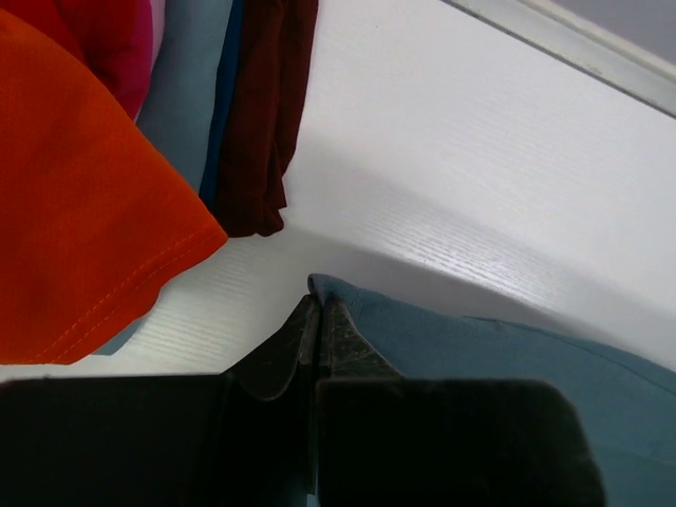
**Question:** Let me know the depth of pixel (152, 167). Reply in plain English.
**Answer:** The estimated depth of pixel (152, 167) from the camera is 14.2 centimeters.

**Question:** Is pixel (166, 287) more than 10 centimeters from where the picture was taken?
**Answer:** yes

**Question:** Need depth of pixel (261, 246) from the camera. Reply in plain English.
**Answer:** The distance from the camera to pixel (261, 246) comes out to 29.5 centimeters.

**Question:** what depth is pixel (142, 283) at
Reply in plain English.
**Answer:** In this image, the depth of pixel (142, 283) is roughly 16.2 centimeters.

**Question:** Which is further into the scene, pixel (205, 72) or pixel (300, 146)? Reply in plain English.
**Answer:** Between pixel (205, 72) and pixel (300, 146), the greater distance from the camera belongs to pixel (300, 146).

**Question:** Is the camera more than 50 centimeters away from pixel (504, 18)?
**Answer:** no

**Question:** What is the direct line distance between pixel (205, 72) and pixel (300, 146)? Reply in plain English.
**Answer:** A string stretched from pixel (205, 72) to pixel (300, 146) would measure 8.8 centimeters.

